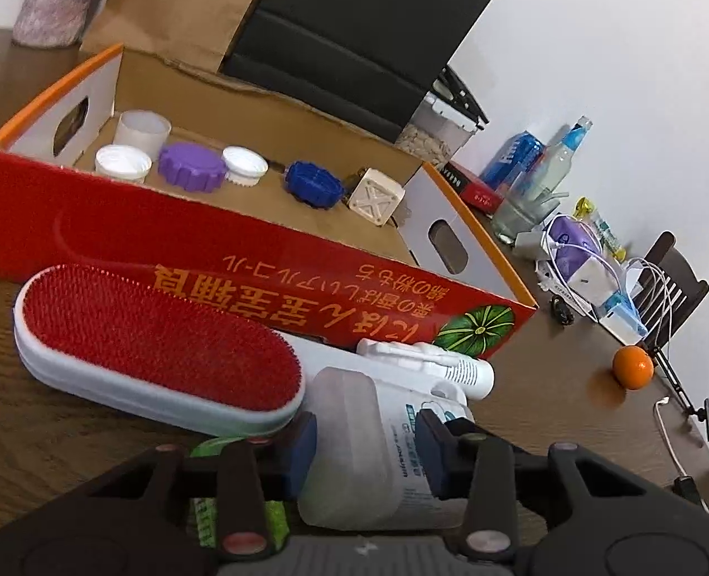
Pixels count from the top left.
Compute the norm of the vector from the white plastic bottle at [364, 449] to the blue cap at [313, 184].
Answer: 26.6 centimeters
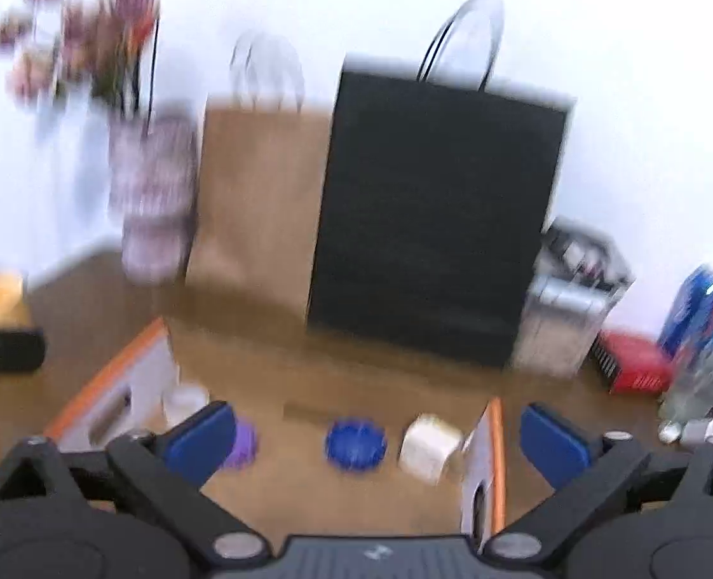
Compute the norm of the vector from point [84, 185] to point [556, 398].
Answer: 85.9 centimeters
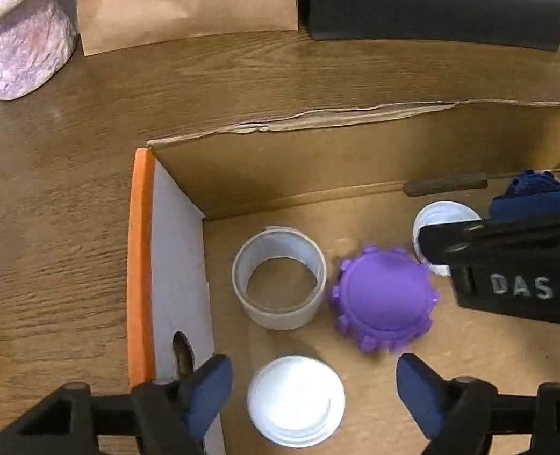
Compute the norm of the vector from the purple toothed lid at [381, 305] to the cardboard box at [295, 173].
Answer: 8.1 centimeters
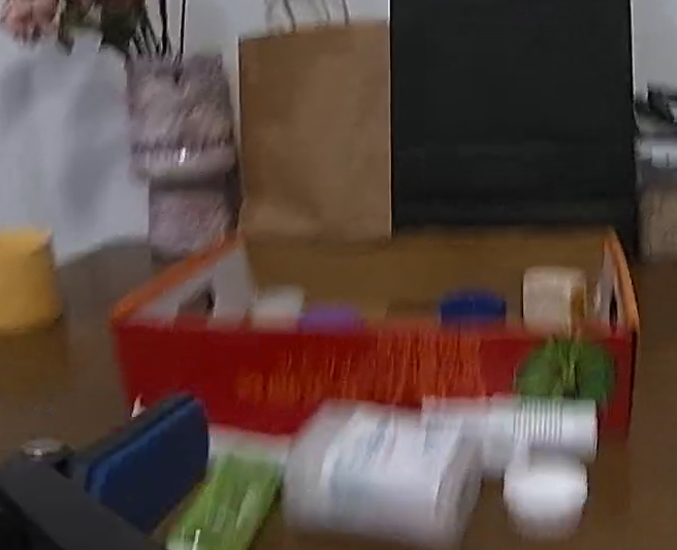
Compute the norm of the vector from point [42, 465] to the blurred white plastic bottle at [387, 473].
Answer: 26.4 centimeters
